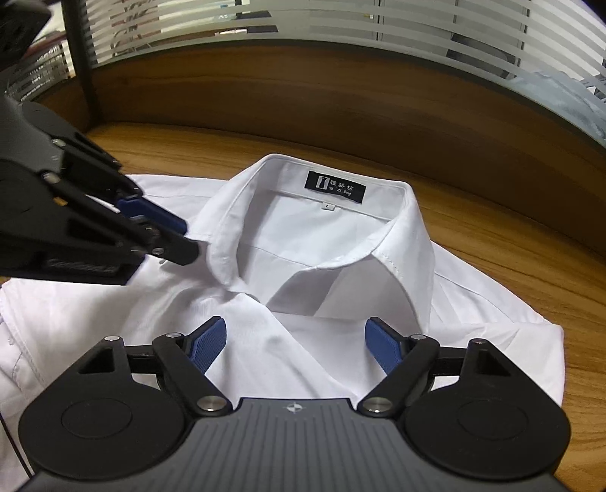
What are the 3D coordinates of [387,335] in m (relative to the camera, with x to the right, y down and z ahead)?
(0.034, 0.032, 0.111)

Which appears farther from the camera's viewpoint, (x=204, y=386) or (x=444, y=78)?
(x=444, y=78)

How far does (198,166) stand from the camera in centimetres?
30.3

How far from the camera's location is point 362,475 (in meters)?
0.037

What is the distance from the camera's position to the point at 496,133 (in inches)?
9.30

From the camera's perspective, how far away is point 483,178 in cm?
27.5

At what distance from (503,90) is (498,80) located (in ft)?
0.051

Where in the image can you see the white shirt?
(303, 265)

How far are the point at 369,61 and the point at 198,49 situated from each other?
234 millimetres

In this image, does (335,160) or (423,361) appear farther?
(335,160)

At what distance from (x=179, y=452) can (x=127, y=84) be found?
581 mm

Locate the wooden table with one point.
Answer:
(511,235)

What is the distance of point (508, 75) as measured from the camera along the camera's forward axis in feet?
0.626

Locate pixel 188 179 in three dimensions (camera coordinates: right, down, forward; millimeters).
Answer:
(-129, -88, 278)

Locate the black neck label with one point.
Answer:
(335, 182)

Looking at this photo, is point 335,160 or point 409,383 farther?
point 335,160

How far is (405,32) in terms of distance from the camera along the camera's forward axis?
0.198m

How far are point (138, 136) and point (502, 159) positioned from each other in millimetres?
535

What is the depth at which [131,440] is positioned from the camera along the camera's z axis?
0.128 feet

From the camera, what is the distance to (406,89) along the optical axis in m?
0.236
